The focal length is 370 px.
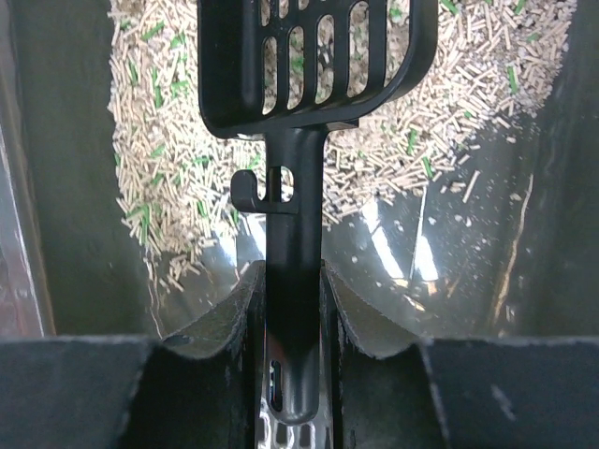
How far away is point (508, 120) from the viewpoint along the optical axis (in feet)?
0.593

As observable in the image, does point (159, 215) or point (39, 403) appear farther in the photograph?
point (159, 215)

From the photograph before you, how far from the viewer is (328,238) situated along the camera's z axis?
0.204 m

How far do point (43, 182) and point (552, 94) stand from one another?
232 millimetres

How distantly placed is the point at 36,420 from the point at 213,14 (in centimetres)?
16.8

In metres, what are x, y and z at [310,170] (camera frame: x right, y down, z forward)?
(0.004, -0.019, 0.130)

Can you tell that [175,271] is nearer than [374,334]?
No

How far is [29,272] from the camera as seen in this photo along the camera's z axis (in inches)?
5.43

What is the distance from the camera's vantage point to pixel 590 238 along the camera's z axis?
15.0cm

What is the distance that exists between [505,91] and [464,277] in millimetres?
98

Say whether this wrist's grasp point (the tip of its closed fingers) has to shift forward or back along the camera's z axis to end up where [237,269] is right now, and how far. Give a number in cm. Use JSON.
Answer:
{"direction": "forward", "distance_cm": 6.7}

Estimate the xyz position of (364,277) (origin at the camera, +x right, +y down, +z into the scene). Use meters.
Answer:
(0.038, 0.030, 0.207)

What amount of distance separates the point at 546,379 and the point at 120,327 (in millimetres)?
211

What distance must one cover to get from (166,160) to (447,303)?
177 millimetres

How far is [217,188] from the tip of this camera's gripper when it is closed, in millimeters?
81

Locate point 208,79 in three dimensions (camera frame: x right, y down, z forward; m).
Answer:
(-0.039, -0.064, 0.159)

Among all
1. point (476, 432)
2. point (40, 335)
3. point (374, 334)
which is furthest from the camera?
point (40, 335)

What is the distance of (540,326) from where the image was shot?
18.2cm

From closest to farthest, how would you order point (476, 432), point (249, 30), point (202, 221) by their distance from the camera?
1. point (476, 432)
2. point (249, 30)
3. point (202, 221)

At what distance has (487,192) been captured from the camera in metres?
0.190

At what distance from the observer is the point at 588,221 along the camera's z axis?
0.504ft

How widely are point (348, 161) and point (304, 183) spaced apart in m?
0.070

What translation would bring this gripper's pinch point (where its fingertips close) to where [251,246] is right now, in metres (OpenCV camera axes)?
(-0.025, -0.006, 0.062)

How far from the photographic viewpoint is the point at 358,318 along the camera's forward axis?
0.089 m

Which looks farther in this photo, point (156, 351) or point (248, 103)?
point (248, 103)

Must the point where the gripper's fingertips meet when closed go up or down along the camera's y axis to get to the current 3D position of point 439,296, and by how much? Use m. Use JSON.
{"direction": "down", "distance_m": 0.022}

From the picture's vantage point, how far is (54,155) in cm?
15.3
